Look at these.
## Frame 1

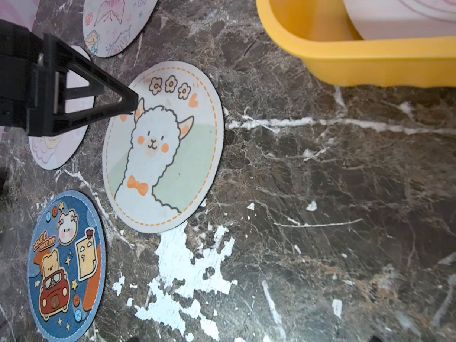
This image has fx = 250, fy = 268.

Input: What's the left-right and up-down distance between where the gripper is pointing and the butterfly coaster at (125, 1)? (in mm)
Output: That's 174 millimeters to the left and 140 millimeters up.
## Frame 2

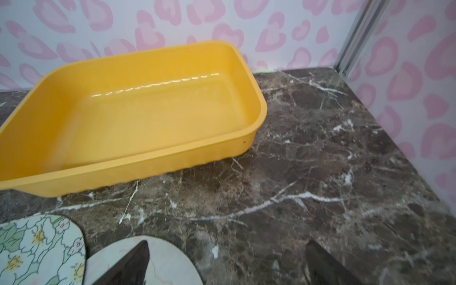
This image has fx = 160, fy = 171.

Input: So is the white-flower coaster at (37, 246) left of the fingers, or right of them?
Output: Should be left.
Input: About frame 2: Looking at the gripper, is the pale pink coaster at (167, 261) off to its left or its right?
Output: Left, I think.
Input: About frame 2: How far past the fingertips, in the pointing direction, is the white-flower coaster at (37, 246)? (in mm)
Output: It's 58 millimeters.
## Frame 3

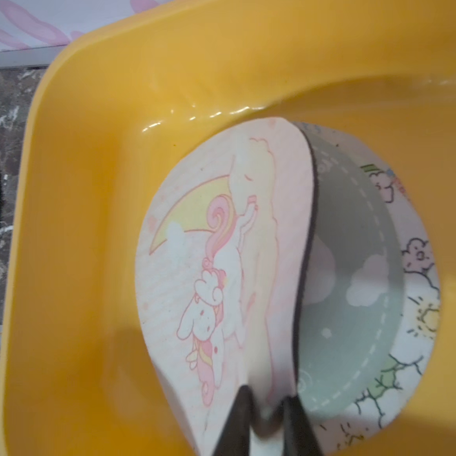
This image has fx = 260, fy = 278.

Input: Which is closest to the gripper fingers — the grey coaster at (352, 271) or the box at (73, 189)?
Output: Closest is the grey coaster.
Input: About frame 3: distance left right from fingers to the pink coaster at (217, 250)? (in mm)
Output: Something like 34 millimeters to the left.
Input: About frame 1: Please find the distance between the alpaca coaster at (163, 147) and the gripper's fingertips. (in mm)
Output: 218 millimeters.
